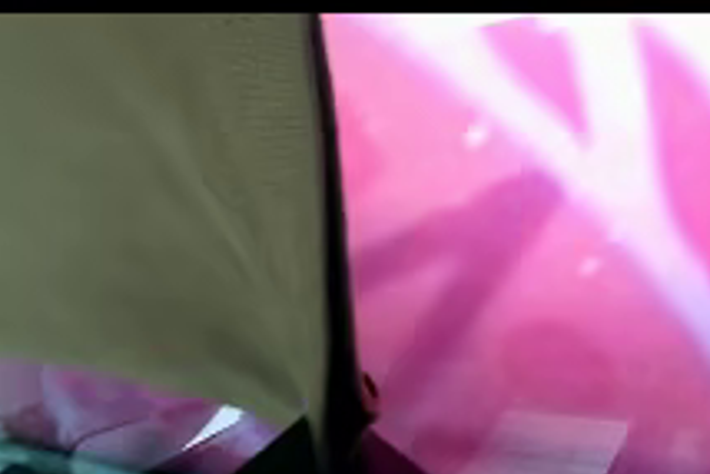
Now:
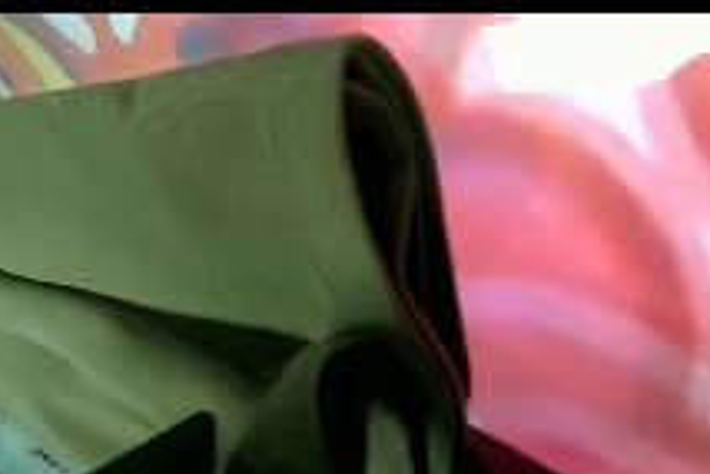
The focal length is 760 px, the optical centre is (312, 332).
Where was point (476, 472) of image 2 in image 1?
on the gripper
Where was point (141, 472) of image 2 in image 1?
on the gripper
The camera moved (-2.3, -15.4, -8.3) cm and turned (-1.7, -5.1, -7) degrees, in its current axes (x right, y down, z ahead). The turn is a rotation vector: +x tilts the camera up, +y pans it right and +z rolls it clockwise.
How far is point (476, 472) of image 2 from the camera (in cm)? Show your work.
Match in image 1: it moves with the camera, so can't triangulate
Depth by eye ~ 14.2 cm
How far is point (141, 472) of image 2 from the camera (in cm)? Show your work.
Match in image 1: it moves with the camera, so can't triangulate
Depth by eye ~ 13.0 cm
